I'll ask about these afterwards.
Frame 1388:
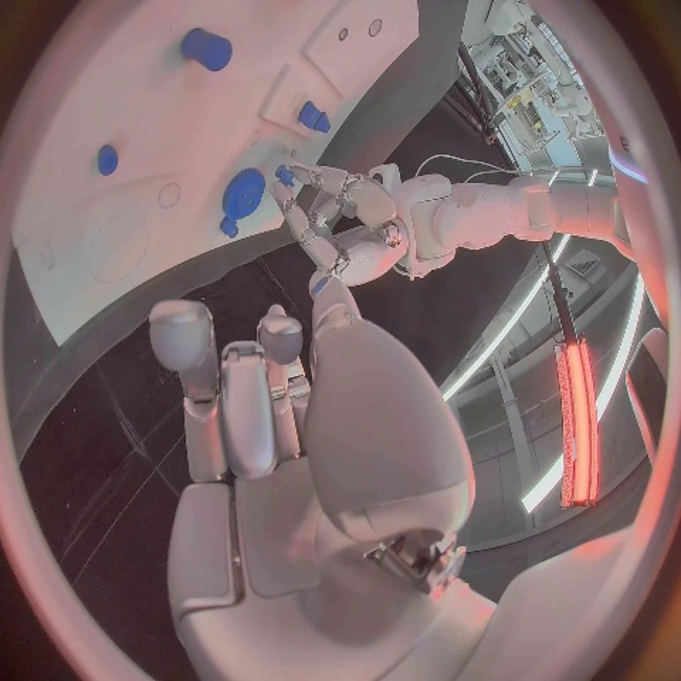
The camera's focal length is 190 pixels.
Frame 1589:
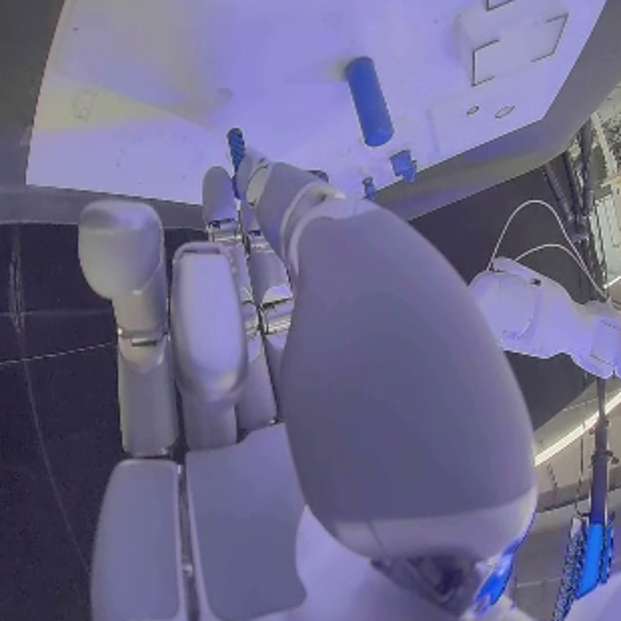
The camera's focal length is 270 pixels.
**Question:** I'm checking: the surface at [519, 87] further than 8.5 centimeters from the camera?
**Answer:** Yep

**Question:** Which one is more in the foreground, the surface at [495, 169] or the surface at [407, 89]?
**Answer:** The surface at [407, 89]

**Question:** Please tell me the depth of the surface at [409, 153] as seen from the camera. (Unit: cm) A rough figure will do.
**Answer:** 25 centimeters

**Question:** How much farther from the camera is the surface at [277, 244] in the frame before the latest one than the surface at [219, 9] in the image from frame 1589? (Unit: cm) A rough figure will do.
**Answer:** 36 centimeters

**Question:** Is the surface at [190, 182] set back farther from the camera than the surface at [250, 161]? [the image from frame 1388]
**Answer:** Nope

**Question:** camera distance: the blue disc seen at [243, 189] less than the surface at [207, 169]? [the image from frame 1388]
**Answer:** Nope

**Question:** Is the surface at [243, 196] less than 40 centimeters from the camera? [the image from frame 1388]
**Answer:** Yep

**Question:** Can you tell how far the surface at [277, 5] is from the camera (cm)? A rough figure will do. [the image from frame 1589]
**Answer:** 9 centimeters

